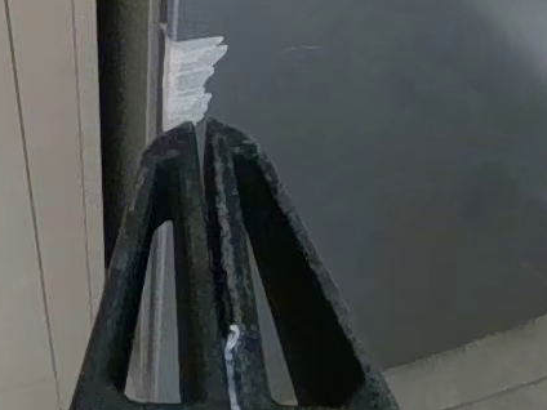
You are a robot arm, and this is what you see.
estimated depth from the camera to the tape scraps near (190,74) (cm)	60
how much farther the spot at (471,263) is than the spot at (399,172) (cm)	23
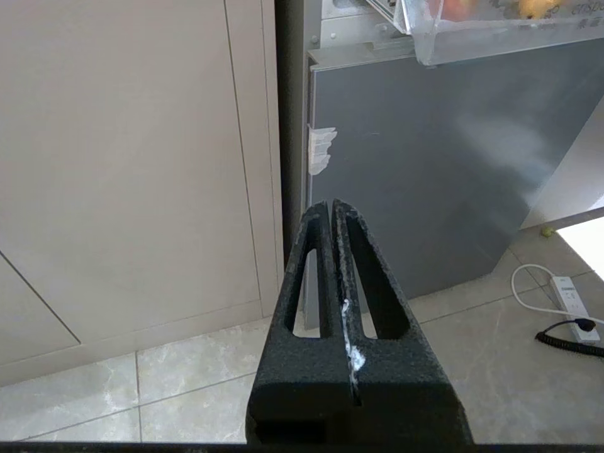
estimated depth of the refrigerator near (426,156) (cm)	76
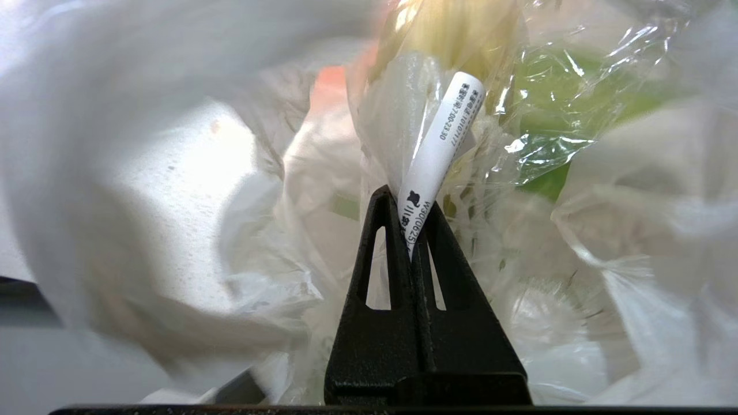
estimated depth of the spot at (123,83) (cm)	51
